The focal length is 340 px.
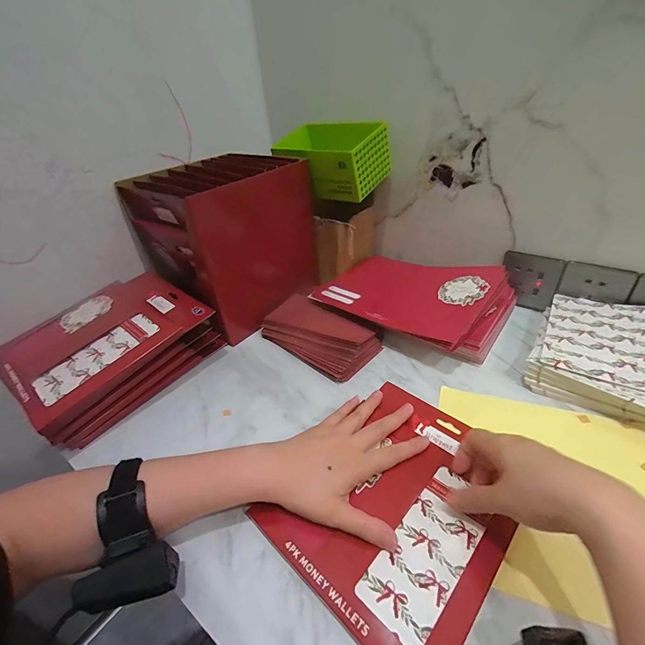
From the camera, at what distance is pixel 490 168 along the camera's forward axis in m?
0.52

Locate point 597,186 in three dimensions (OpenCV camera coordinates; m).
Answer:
(0.375, -0.186, 0.468)

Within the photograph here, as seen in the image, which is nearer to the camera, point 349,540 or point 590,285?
point 349,540

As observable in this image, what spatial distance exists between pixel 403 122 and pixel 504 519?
58.7 centimetres

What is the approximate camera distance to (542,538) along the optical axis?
304mm

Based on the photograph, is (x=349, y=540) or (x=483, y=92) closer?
(x=349, y=540)

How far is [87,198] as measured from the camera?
0.52m

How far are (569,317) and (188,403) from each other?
54.6cm

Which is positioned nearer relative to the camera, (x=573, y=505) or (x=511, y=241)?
(x=573, y=505)

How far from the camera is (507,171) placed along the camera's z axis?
0.51 meters

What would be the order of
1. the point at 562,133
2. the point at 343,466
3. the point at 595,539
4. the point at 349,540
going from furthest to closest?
the point at 562,133
the point at 343,466
the point at 349,540
the point at 595,539

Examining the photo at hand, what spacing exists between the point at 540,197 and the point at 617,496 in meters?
0.45

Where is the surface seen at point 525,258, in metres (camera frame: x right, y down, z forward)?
(0.327, -0.102, 0.552)

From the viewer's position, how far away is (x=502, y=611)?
0.27m

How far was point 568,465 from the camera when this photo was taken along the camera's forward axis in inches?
9.04

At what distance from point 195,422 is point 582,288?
59.1cm

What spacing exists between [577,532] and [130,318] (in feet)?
1.68

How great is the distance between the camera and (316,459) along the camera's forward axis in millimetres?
340

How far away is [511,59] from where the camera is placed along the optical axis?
443 millimetres

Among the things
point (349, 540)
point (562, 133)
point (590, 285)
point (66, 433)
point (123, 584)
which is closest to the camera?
point (123, 584)

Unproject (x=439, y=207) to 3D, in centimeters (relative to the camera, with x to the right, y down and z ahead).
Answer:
(20.4, -20.0, 59.6)

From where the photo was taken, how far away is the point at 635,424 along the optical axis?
1.279 ft

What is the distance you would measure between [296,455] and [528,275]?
472 mm
